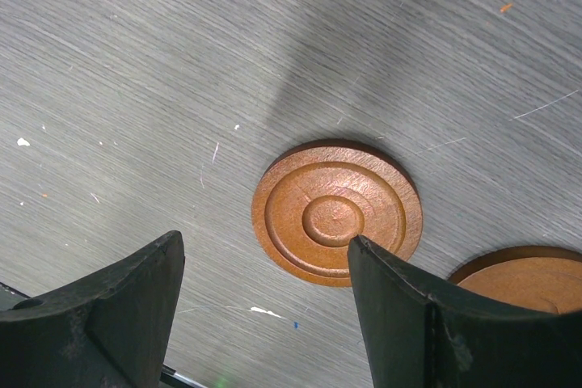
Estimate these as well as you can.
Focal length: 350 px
**You're trying to reach the ringed coaster near 335,193. Move left or right?**
right

**Determine the axial distance between the fingertips and the ringed coaster near 335,193. [inches]**
2.4

